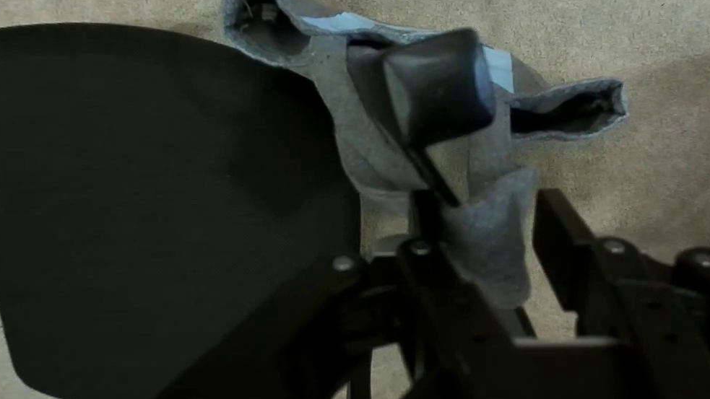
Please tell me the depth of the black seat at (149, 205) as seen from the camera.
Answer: The black seat at (149, 205) sits about 602 mm away.
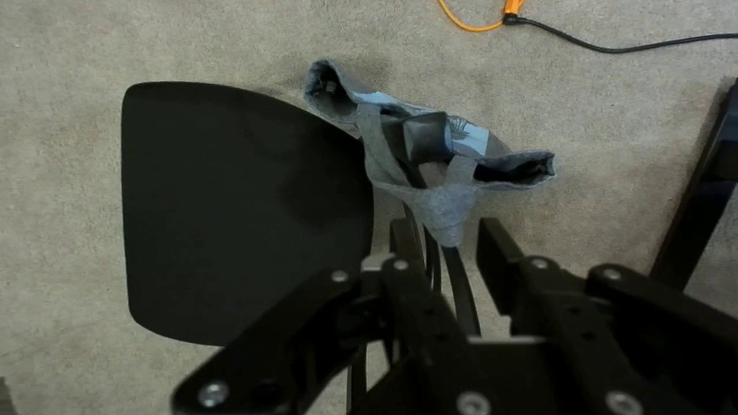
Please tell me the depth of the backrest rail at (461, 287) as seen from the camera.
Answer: The backrest rail at (461, 287) sits about 281 mm away.
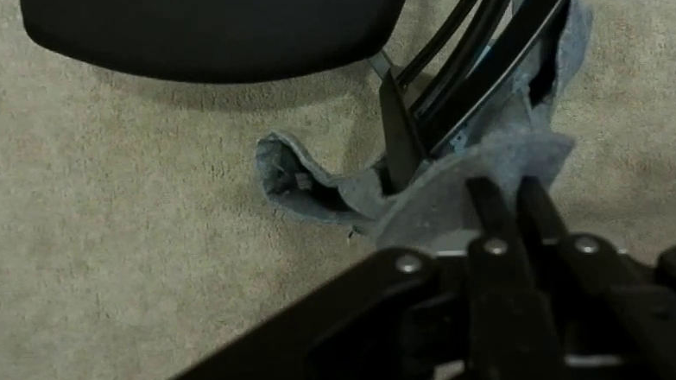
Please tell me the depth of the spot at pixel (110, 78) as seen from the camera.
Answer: The spot at pixel (110, 78) sits about 1232 mm away.
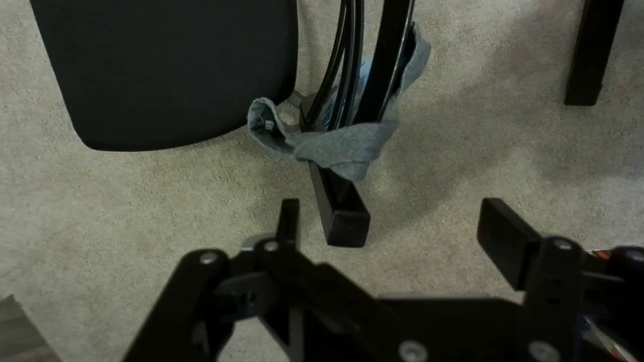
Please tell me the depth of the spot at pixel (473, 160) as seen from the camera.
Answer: The spot at pixel (473, 160) sits about 1104 mm away.
